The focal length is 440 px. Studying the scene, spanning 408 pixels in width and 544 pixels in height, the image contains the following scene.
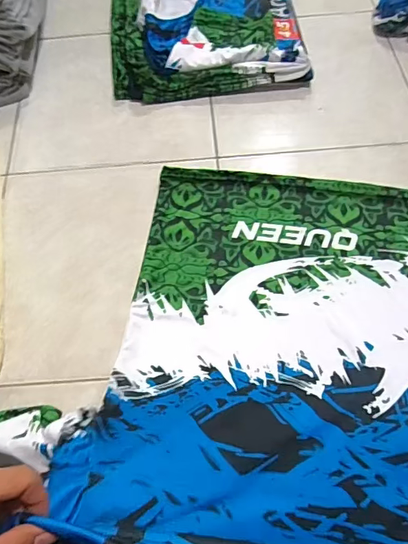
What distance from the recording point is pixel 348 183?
0.76 metres

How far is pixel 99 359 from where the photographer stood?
2.154ft

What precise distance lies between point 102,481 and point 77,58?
33.16 inches

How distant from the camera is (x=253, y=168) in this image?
81.9 cm

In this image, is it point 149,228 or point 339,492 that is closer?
point 339,492

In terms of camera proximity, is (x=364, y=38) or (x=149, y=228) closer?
(x=149, y=228)

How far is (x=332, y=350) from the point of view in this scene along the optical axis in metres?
0.65

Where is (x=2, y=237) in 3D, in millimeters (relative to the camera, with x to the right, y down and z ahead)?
(-337, -57, 726)

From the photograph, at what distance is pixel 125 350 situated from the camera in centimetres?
63.6

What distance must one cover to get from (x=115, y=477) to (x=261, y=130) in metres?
0.65

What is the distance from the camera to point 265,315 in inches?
26.53

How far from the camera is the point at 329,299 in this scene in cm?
68.2

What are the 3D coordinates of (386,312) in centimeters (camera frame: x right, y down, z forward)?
(27.2, 6.0, 67.3)

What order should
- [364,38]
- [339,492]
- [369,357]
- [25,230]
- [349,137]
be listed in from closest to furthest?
[339,492]
[369,357]
[25,230]
[349,137]
[364,38]

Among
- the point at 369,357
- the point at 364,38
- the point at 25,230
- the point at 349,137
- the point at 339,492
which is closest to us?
the point at 339,492

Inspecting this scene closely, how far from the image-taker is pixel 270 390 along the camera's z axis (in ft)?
1.98

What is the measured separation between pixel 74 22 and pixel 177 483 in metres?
1.02

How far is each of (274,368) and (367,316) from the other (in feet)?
0.54

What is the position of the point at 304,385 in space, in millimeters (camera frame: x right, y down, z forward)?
(138, 156, 619)

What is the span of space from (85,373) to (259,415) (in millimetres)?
259

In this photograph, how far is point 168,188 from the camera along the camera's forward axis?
76.4 centimetres

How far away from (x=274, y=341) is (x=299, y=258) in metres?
0.14

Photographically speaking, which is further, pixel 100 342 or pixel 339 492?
pixel 100 342
